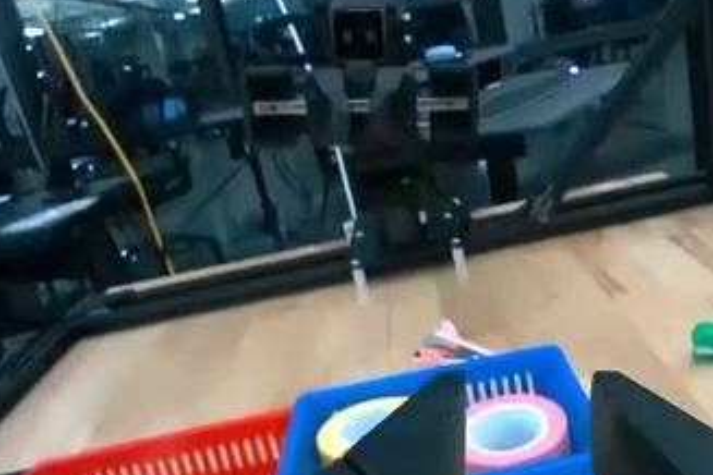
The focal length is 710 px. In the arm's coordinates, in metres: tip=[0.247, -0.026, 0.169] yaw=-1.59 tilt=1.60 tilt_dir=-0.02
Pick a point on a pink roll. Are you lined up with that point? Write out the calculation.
Pink roll: at (520, 428)
Where the gripper would land if lowered straight down: below the picture
Gap right in the picture ~ -0.003 m
Gap up in the picture ~ 0.215 m
Picture right, in the arm's axes = (cos(yaw), sin(yaw)) = (cos(-1.59), sin(-1.59)) = (-0.019, -1.000)
Picture up, in the arm's axes = (-sin(yaw), cos(yaw)) = (1.000, -0.019)
Move = gap right * picture right + gap up * picture up = -0.003 * (-0.019, -1.000) + 0.215 * (1.000, -0.019) = (0.215, -0.001) m
Target = tip + move = (0.247, -0.026) + (0.215, -0.001) = (0.462, -0.027) m
Length of the move = sqrt(0.215**2 + (-0.001)**2) = 0.215 m
Lined up (within 0.02 m)? 0.215 >= 0.02, so no
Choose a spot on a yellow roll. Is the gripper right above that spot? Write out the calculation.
Yellow roll: at (349, 417)
Where the gripper would land if lowered straight down: below the picture
Gap right in the picture ~ -0.093 m
Gap up in the picture ~ 0.242 m
Picture right, in the arm's axes = (cos(yaw), sin(yaw)) = (cos(-1.59), sin(-1.59)) = (-0.019, -1.000)
Picture up, in the arm's axes = (-sin(yaw), cos(yaw)) = (1.000, -0.019)
Move = gap right * picture right + gap up * picture up = -0.093 * (-0.019, -1.000) + 0.242 * (1.000, -0.019) = (0.244, 0.088) m
Target = tip + move = (0.247, -0.026) + (0.244, 0.088) = (0.491, 0.062) m
Length of the move = sqrt(0.244**2 + 0.088**2) = 0.259 m
Lined up (within 0.02 m)? 0.259 >= 0.02, so no
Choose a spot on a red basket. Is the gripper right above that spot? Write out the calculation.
Red basket: at (214, 460)
Where the gripper would land if lowered straight down: below the picture
Gap right in the picture ~ -0.175 m
Gap up in the picture ~ 0.245 m
Picture right, in the arm's axes = (cos(yaw), sin(yaw)) = (cos(-1.59), sin(-1.59)) = (-0.019, -1.000)
Picture up, in the arm's axes = (-sin(yaw), cos(yaw)) = (1.000, -0.019)
Move = gap right * picture right + gap up * picture up = -0.175 * (-0.019, -1.000) + 0.245 * (1.000, -0.019) = (0.248, 0.170) m
Target = tip + move = (0.247, -0.026) + (0.248, 0.170) = (0.495, 0.144) m
Length of the move = sqrt(0.248**2 + 0.170**2) = 0.301 m
Lined up (within 0.02 m)? 0.301 >= 0.02, so no
